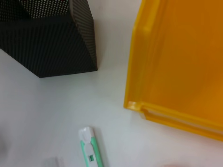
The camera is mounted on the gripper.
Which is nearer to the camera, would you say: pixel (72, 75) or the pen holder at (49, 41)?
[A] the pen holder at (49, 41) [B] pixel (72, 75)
A
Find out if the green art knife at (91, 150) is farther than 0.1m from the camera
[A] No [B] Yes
B
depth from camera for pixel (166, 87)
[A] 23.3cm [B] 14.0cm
A
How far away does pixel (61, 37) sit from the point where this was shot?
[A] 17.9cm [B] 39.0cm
A
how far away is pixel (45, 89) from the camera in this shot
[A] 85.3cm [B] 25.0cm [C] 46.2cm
B
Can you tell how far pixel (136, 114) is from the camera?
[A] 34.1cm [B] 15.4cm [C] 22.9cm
C
